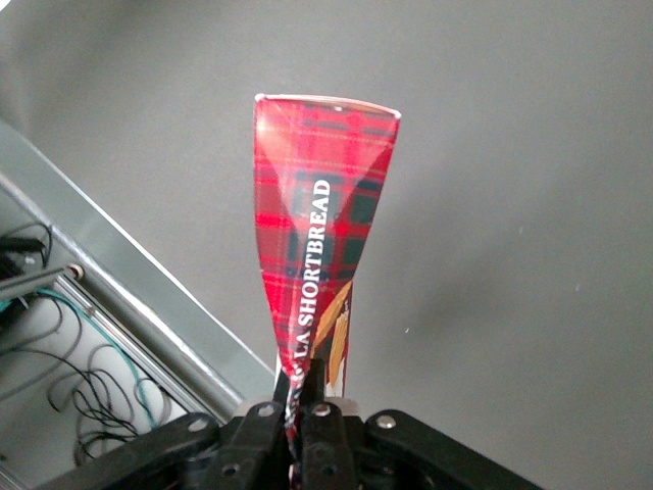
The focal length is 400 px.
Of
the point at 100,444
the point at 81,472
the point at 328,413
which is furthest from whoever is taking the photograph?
the point at 100,444

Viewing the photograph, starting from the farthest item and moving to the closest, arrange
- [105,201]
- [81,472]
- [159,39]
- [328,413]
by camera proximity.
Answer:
1. [105,201]
2. [159,39]
3. [328,413]
4. [81,472]

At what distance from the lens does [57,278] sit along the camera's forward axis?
4.007ft

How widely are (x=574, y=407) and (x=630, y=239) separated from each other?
24.8 cm

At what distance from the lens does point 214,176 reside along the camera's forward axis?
0.529m

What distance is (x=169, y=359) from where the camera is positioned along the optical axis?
123.1 cm

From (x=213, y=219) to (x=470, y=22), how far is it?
41.0 cm

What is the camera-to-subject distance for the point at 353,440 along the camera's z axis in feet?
0.356

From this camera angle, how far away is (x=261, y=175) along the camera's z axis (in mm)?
106

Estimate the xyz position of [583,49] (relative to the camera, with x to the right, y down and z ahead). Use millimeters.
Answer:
(307, -243, 477)

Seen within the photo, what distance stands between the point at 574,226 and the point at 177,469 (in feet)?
1.820

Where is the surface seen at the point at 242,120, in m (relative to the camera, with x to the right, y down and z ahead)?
(-0.113, -0.168, 0.514)

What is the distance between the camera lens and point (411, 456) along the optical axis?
0.310 ft

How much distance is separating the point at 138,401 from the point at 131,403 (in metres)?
0.028

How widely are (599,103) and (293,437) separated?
557 mm

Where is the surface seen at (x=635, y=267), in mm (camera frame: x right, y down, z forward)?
(406, 23, 522)

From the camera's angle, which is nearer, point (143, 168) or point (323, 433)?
point (323, 433)

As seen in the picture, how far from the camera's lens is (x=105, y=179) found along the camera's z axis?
537 mm

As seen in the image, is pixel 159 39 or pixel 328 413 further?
pixel 159 39

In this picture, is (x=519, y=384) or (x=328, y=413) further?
(x=519, y=384)

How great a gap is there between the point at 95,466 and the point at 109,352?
1.387 m

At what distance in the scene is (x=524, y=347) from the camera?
0.550m

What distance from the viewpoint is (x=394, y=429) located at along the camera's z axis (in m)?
0.104
